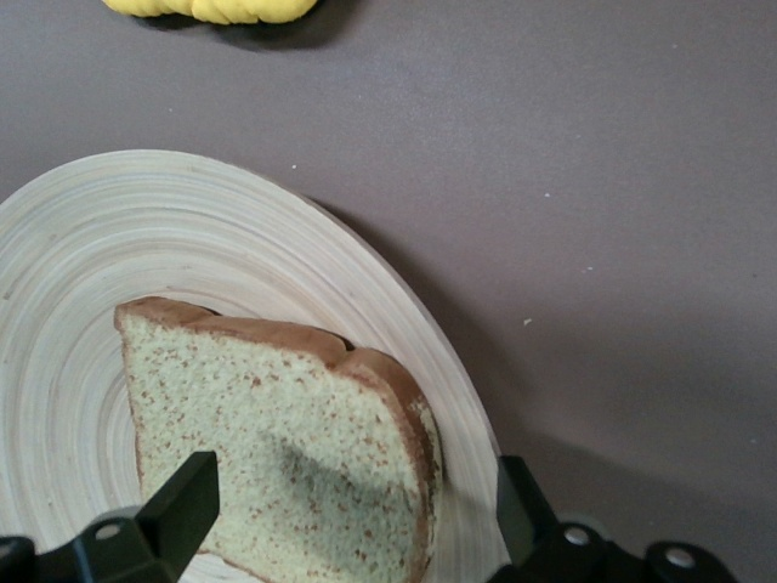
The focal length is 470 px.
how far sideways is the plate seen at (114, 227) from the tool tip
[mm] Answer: 104mm to the left
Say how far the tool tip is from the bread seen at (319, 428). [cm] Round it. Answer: 2cm
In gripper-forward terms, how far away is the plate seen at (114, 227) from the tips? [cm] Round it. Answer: 4cm
